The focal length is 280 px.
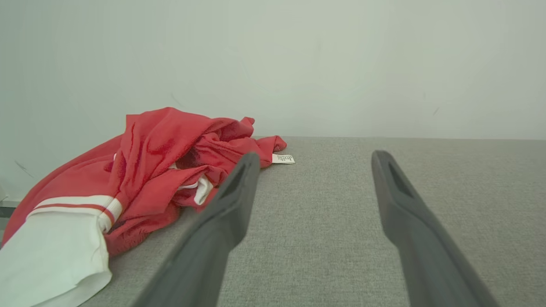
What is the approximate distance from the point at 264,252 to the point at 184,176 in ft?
0.328

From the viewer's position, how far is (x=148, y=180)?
0.947 ft

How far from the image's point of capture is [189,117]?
0.324 m

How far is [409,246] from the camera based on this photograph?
72 mm

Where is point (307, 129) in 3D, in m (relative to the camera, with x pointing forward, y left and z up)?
(0.643, -0.081, 0.056)

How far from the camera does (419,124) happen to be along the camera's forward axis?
0.599m

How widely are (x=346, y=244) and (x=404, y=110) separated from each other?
443 millimetres

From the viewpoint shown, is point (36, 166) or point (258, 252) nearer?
point (258, 252)

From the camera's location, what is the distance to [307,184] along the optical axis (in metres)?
0.341

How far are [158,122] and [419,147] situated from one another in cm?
36.4

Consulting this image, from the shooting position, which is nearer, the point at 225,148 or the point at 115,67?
the point at 225,148

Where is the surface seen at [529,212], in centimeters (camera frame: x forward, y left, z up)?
(26.0, -27.1, -6.3)

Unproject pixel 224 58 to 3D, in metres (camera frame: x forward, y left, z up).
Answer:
(0.606, 0.098, 0.199)

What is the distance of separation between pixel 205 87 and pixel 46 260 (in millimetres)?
459

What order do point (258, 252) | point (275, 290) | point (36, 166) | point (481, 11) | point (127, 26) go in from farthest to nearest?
1. point (36, 166)
2. point (127, 26)
3. point (481, 11)
4. point (258, 252)
5. point (275, 290)

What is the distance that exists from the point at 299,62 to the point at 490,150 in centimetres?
38.5

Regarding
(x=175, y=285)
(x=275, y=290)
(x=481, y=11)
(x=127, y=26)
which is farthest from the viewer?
(x=127, y=26)

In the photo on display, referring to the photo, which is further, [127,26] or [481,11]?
[127,26]

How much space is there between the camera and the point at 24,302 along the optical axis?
8.97 inches

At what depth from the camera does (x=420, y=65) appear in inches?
21.56

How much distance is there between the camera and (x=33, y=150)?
78.1 cm

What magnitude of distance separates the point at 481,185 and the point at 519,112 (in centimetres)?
40.6

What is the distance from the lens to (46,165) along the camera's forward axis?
0.797 meters
